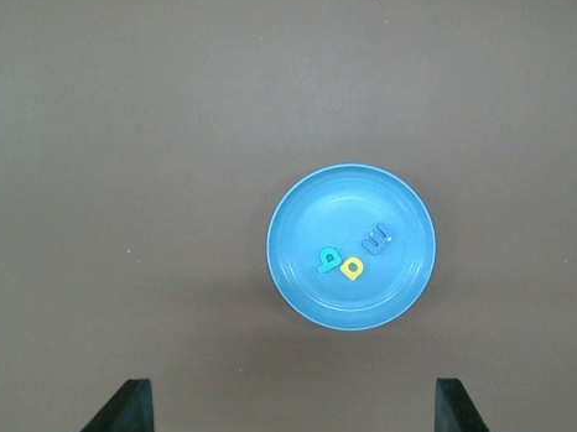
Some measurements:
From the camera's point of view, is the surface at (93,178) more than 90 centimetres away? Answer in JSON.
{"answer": false}
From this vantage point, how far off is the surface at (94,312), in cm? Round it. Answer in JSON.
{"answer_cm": 61}
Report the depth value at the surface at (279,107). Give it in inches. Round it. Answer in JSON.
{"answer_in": 23}
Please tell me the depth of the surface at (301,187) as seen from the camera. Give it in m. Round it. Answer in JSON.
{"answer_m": 0.56}
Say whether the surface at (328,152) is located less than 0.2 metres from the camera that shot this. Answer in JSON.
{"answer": false}
